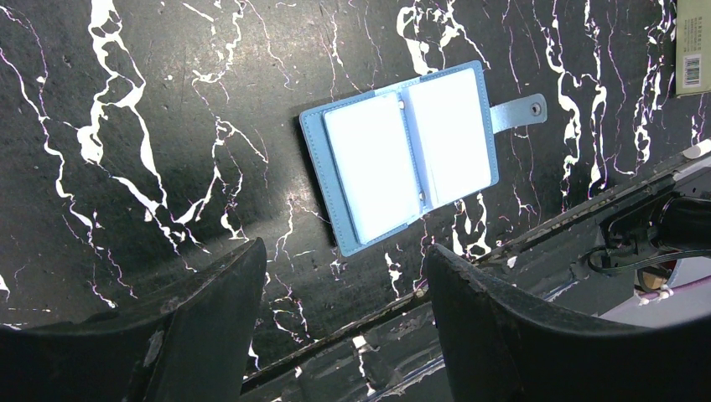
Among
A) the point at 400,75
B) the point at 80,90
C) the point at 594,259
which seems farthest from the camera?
the point at 594,259

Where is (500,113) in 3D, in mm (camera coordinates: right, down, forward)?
(126, -76, 300)

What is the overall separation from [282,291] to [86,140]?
0.153m

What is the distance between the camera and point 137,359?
0.201 ft

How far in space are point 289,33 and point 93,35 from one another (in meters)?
0.107

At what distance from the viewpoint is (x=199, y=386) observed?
0.283ft

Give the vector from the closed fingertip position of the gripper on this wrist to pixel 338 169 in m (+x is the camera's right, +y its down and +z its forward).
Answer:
(-0.005, -0.041, 0.092)

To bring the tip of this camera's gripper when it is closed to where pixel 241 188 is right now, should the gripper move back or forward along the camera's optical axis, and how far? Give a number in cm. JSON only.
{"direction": "forward", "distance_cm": 8.7}

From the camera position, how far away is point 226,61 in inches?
8.60

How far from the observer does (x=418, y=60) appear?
0.875 ft

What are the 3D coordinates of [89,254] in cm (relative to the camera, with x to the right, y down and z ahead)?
(-15.3, 2.9, 21.1)

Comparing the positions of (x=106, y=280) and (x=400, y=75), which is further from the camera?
(x=400, y=75)

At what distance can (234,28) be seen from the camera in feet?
0.710

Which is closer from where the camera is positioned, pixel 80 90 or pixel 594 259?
pixel 80 90

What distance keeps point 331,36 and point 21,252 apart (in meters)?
0.223

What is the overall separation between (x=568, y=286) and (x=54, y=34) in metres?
0.470

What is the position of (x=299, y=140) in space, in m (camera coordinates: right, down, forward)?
(-0.033, -0.043, 0.245)

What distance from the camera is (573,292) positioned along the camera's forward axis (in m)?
0.388

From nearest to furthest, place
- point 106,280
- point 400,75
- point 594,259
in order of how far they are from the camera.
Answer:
1. point 106,280
2. point 400,75
3. point 594,259

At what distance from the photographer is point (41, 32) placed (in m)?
0.183

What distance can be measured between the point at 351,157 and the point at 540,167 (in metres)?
0.198

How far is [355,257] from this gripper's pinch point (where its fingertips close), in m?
0.131

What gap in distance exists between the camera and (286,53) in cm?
23.0

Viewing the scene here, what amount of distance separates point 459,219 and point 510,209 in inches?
2.25

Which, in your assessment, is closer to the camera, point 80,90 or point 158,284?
point 80,90

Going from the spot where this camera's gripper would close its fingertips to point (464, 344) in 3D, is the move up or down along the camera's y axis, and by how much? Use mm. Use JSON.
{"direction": "down", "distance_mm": 21}

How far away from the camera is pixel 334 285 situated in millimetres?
277
